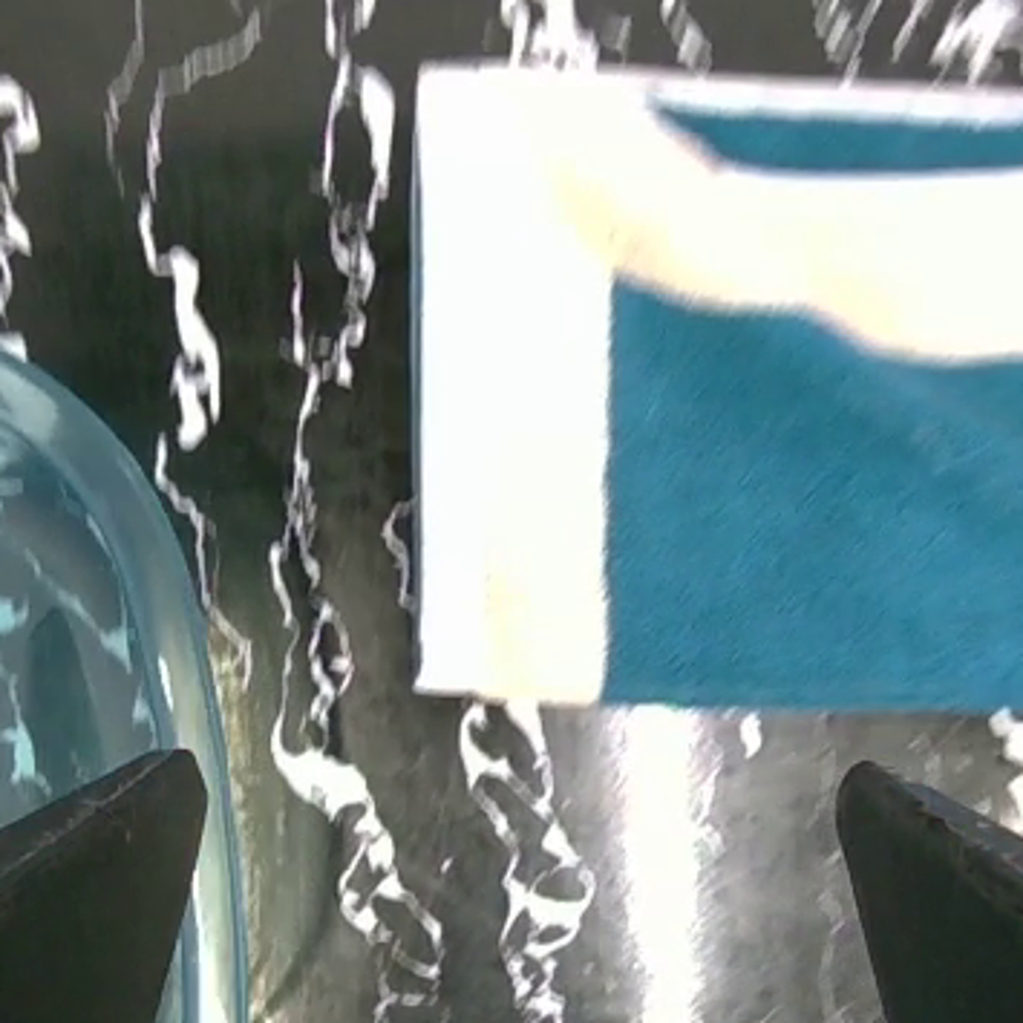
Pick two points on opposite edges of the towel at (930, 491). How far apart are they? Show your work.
Real span ≈ 18.2 cm
Edge pixels: (924, 710), (943, 90)
Apparent span = √((943 − 924)² + (710 − 90)²) = 620 px
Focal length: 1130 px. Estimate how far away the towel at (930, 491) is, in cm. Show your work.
Distance = focal length × real span ÷ apparent span = 1130 × 18.2 ÷ 620 = 33.2 cm
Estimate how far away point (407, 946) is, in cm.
33.6
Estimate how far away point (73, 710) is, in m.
0.322
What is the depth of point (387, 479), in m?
0.325
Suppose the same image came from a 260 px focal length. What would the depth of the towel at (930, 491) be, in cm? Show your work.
Distance = focal length × real span ÷ apparent span = 260 × 18.2 ÷ 620 = 7.6 cm
